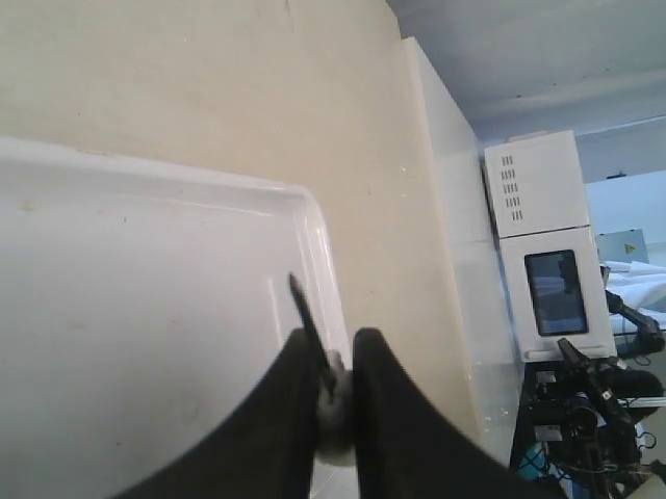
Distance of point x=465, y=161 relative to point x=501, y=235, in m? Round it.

0.36 m

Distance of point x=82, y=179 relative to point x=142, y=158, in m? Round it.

0.04 m

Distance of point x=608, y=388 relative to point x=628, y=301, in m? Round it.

2.24 m

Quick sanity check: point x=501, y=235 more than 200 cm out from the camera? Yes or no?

no

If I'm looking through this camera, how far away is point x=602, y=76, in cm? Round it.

148 cm

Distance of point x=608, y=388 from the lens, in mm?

1260 mm

